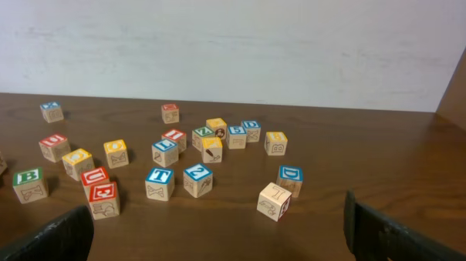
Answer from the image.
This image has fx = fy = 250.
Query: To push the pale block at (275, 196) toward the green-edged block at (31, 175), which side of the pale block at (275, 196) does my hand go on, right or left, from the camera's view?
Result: Right
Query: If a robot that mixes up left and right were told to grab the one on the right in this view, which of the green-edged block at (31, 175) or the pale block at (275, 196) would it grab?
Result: The green-edged block
